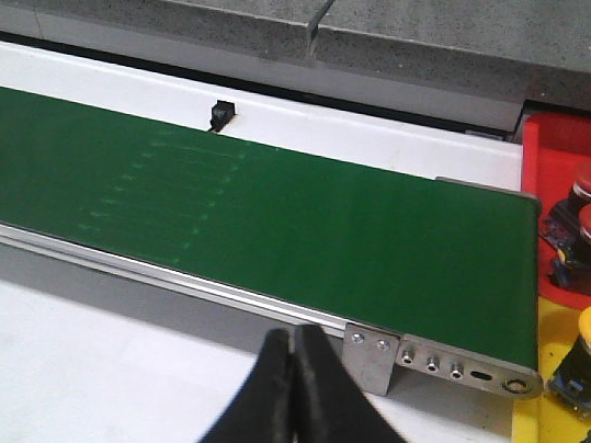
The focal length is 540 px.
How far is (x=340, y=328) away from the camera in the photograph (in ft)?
1.09

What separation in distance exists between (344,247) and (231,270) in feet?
0.26

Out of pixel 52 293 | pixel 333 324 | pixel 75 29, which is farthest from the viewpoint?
pixel 75 29

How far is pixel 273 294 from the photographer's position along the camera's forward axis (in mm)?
339

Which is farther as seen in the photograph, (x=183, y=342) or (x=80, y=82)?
(x=80, y=82)

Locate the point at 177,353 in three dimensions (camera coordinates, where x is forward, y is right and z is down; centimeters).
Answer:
(38.8, -8.5, 9.5)

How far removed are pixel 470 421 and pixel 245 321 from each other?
171mm

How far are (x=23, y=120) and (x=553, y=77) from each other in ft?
1.56

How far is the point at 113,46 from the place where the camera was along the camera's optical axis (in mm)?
663

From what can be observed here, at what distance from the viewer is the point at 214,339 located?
0.40 metres

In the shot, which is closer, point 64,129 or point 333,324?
point 333,324

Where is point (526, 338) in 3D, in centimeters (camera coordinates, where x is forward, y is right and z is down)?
(31.8, 13.5, 6.8)

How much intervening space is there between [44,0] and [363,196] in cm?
48.3

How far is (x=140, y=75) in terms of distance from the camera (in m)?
0.66

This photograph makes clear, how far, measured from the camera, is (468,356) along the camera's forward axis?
308mm

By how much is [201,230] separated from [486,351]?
19.9 cm

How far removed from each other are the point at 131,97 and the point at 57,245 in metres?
0.30

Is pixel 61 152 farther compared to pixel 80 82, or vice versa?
pixel 80 82

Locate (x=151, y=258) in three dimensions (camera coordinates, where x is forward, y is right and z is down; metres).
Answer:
(0.358, -0.095, 0.024)

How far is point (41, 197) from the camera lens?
399 mm

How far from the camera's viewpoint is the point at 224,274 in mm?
349

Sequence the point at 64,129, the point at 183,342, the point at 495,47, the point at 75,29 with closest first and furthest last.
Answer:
1. the point at 183,342
2. the point at 64,129
3. the point at 495,47
4. the point at 75,29

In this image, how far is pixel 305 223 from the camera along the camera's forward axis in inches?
15.12
